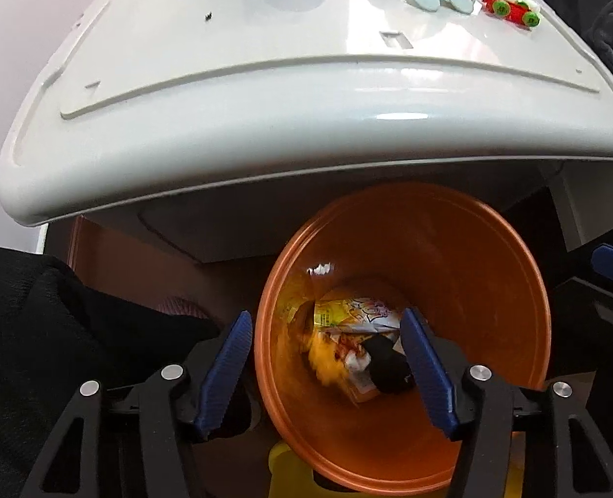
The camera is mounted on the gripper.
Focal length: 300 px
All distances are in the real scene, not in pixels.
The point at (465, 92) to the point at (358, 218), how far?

Roughly 12.7 cm in a straight line.

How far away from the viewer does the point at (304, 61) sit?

Roughly 15.5 cm.

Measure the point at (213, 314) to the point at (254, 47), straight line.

About 41.3 cm.

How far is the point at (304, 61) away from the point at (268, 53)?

I'd say 2.4 cm.

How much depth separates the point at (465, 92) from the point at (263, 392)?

Roughly 3.2 cm farther from the camera.

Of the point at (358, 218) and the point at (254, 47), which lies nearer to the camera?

The point at (254, 47) is in front.

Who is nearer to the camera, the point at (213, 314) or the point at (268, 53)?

The point at (268, 53) is nearer.

